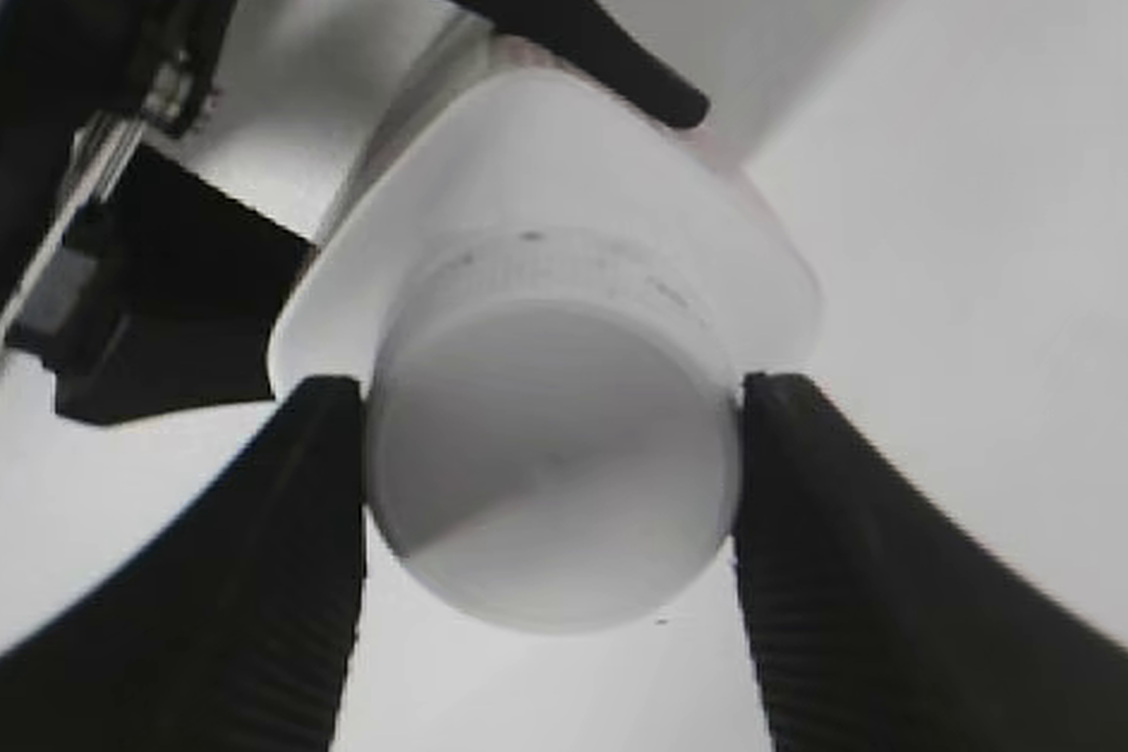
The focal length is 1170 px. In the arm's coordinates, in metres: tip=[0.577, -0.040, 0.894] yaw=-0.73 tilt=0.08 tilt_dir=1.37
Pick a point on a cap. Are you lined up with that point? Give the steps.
Cap: pixel (549, 489)
Going straight down, the gripper lands at: (557, 463)
Error right in the picture ≈ 0.000 m
Error up in the picture ≈ 0.003 m
Picture right, in the arm's axes = (cos(yaw), sin(yaw)) = (cos(-0.73), sin(-0.73)) = (0.745, -0.667)
Picture up, in the arm's axes = (-sin(yaw), cos(yaw)) = (0.667, 0.745)
Move = error right * picture right + error up * picture up = 0.000 * (0.745, -0.667) + 0.003 * (0.667, 0.745) = (0.002, 0.002) m
New position = tip + move = (0.577, -0.040) + (0.002, 0.002) = (0.579, -0.038) m
Length of the move = sqrt(0.002^2 + 0.002^2) = 0.003 m
Lined up (within 0.02 m)? 0.003 < 0.02, so yes
